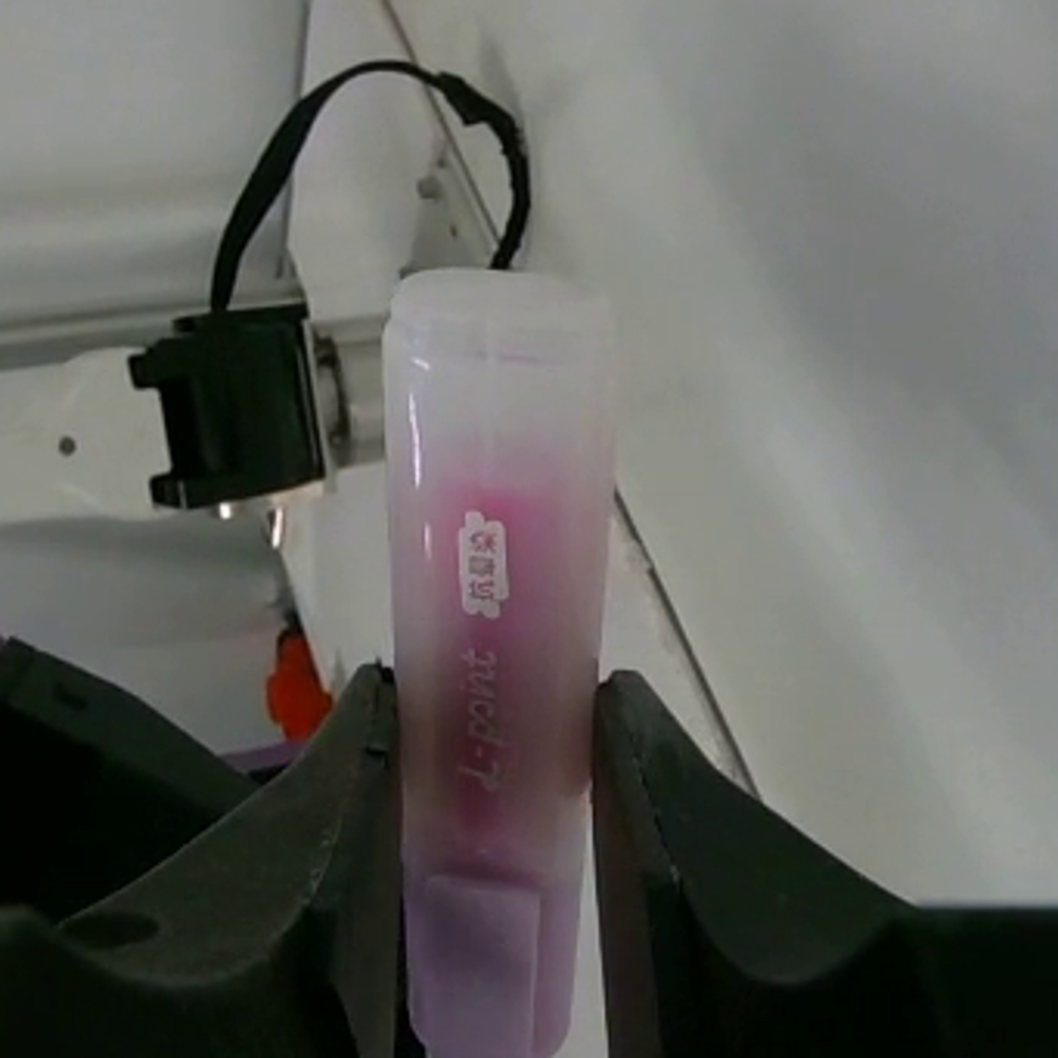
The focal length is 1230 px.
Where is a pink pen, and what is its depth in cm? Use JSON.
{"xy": [501, 594], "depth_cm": 13.2}
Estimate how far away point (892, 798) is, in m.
0.353
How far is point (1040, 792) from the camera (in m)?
0.297
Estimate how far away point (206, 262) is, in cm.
95.8
